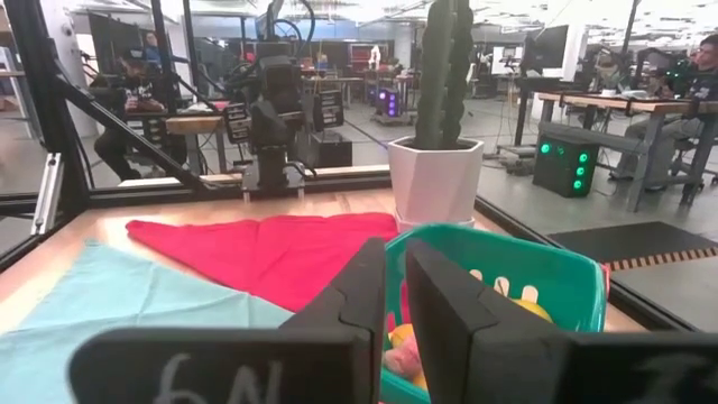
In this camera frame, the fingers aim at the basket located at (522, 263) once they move down.
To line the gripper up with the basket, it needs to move 6.0in to the right.
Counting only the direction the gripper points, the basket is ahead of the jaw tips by 8.6in.
